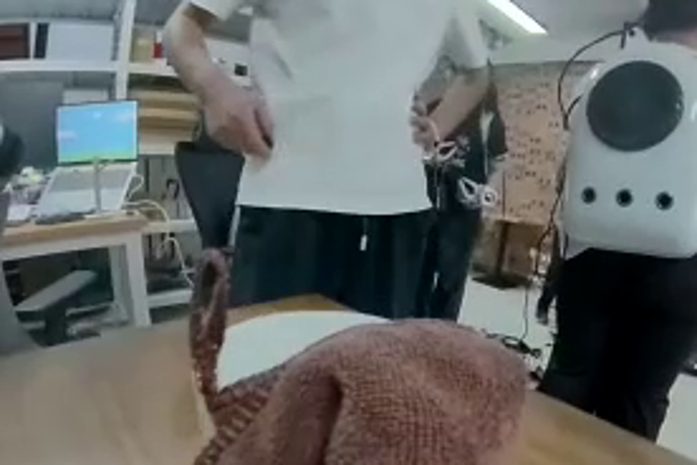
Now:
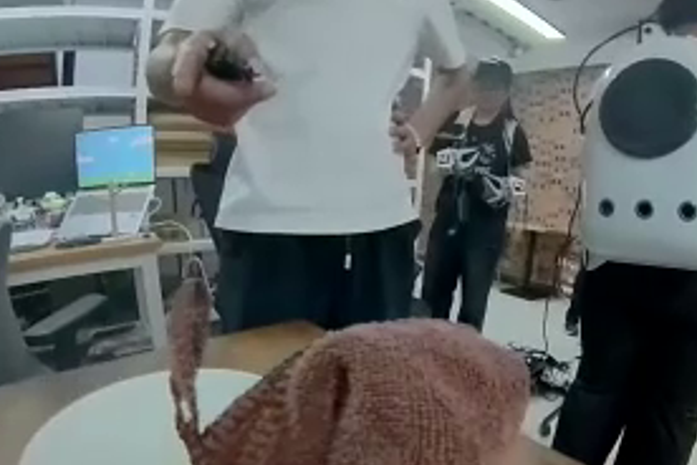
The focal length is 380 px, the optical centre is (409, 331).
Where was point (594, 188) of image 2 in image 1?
[578, 176]
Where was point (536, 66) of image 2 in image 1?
[515, 59]
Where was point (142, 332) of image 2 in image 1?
[117, 313]
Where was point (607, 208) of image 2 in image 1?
[589, 196]
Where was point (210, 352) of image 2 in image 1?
[230, 322]
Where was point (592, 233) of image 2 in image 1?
[573, 220]
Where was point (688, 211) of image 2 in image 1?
[664, 201]
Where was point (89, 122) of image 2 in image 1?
[69, 96]
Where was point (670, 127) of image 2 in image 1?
[651, 124]
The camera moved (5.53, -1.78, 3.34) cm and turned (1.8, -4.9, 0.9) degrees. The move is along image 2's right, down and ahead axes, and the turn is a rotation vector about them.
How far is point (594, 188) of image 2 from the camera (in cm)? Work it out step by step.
Same point in image 1: (578, 176)
Lens distortion: too large to triangulate
Depth by eye ≈ 62.6 cm
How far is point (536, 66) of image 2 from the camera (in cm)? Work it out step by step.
Same point in image 1: (515, 59)
Lens distortion: too large to triangulate
Depth by eye ≈ 366.2 cm
